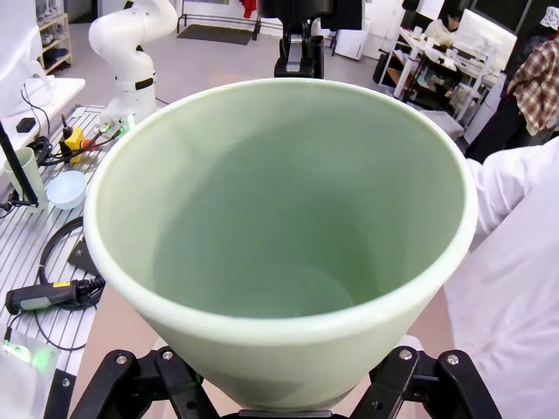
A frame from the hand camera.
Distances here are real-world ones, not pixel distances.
Kindly provide the distance between the spot at pixel (x=483, y=138) and the spot at pixel (x=320, y=17). -> roughly 238.1 cm
Give the depth of the spot at pixel (x=213, y=16) relative to the camera. -> roughly 350.6 cm
How far back from the lens is the spot at pixel (x=334, y=172)? -> roughly 12.8 cm
How far does the spot at pixel (x=320, y=17) lie from the point of view of this shot? -> roughly 21.0 cm
